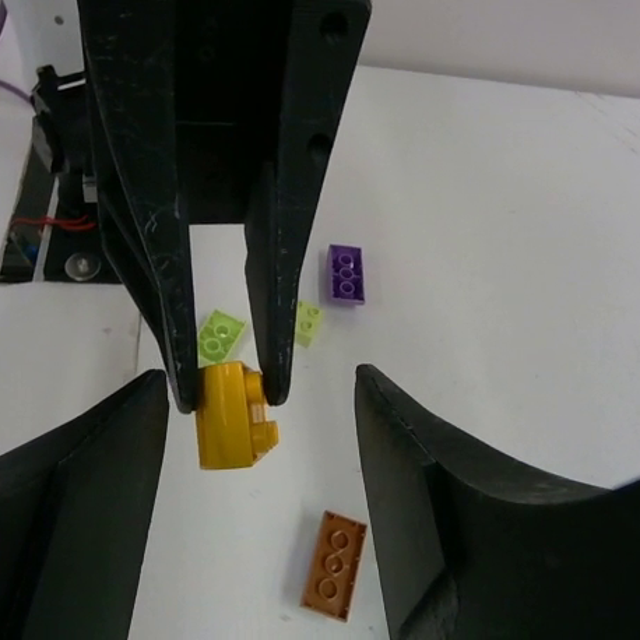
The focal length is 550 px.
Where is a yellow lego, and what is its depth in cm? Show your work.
Location: (236, 436)
Edges: (231, 362), (240, 466)
Size in pixels = sqrt((240 - 231)**2 + (466 - 362)**2) = 104 px
Real size ~ 3.2 cm
Distance from the camera = focal length * real size / size in pixels = 550 * 3.2 / 104 = 16.9 cm
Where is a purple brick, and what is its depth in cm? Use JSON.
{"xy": [344, 259], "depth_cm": 52.8}
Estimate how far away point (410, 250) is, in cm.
56.9
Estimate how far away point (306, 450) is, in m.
0.441
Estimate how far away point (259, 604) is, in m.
0.378
